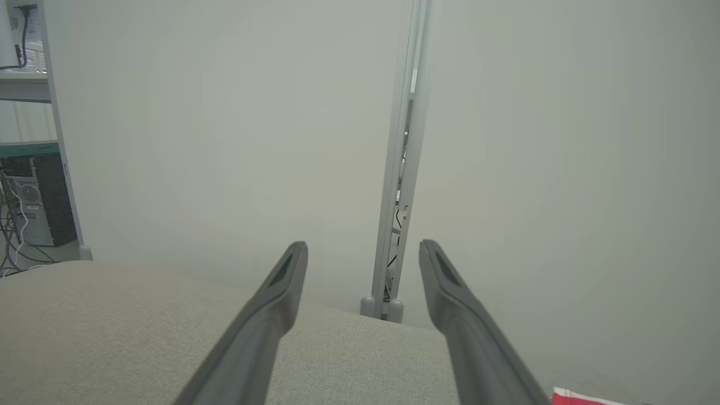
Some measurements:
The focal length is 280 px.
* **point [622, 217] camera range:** 56.2 cm.
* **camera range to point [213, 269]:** 80.0 cm.
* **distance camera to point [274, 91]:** 66.3 cm.
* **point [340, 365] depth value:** 34.1 cm.
